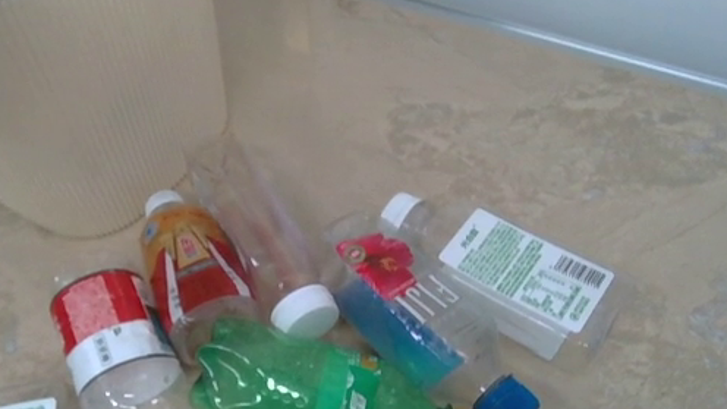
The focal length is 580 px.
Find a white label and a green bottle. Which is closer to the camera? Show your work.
White label: pixel (518, 266), depth ~ 35.7 cm
Green bottle: pixel (329, 399), depth ~ 30.5 cm
Comparison: 30.5 < 35.7
Closer: green bottle
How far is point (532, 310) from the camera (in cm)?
33.9
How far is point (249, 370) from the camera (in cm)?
31.5
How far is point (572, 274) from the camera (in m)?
0.348
